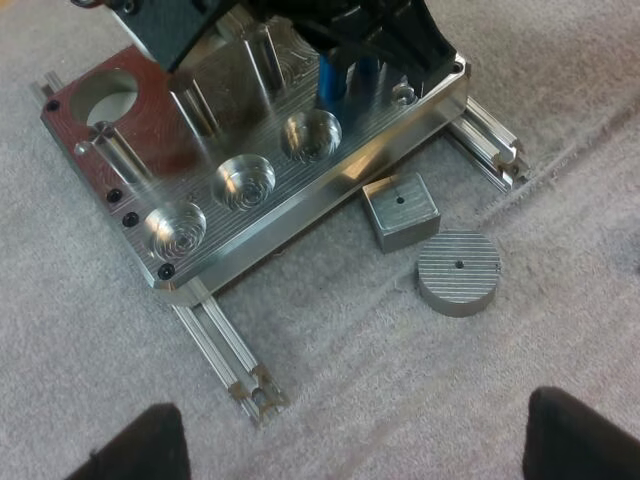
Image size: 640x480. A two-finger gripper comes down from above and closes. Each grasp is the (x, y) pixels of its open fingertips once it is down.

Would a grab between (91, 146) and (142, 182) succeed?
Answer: Yes

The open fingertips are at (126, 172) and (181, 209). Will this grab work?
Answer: No

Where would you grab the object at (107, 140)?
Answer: [[97, 178], [148, 141]]

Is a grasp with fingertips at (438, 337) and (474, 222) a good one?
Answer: Yes

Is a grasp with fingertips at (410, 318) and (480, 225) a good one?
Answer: Yes

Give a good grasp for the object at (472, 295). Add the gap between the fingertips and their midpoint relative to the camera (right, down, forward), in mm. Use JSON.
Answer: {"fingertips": [[401, 271], [513, 286]], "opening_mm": 70, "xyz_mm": [79, 17, 390]}

